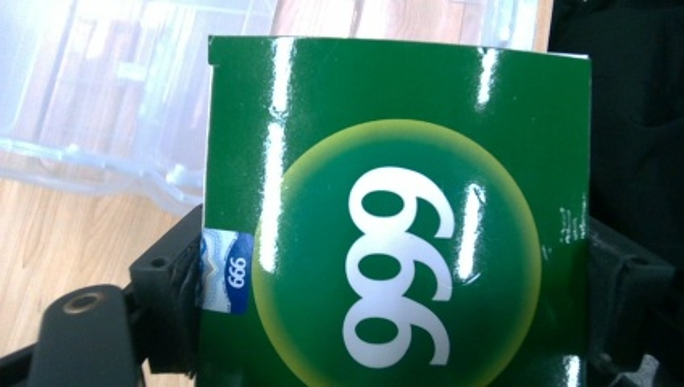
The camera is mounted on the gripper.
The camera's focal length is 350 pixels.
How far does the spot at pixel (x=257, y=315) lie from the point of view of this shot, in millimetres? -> That's 72 mm.
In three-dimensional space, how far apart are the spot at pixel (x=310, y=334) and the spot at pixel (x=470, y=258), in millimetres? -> About 36 mm apart.
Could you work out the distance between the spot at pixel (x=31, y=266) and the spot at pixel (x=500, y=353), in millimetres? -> About 391 mm apart.
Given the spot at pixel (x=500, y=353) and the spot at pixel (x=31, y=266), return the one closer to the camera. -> The spot at pixel (x=500, y=353) is closer.
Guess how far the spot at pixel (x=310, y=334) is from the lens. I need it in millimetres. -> Maybe 71 mm.
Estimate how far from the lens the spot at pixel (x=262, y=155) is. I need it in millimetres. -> Roughly 72 mm.
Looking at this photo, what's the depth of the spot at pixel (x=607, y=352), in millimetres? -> Maybe 67 mm.
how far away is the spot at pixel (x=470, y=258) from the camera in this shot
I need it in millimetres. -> 70 mm from the camera.
